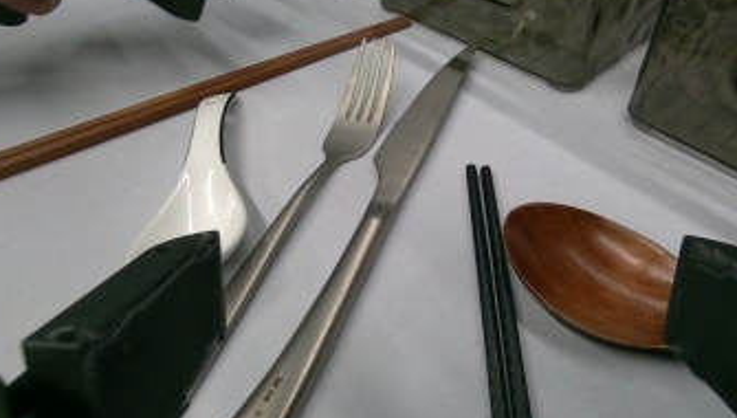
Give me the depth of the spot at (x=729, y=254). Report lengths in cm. 7.0
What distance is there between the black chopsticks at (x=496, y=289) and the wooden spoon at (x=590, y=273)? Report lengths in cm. 3.0
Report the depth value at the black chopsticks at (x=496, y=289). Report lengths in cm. 15.6
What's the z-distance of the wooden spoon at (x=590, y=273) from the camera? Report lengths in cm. 14.8
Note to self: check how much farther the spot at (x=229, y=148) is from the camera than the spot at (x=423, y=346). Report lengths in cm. 8.2
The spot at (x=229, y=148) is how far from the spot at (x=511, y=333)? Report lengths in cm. 15.5
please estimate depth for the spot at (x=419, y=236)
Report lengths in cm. 17.9
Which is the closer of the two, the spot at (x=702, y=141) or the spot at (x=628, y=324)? spot at (x=628, y=324)
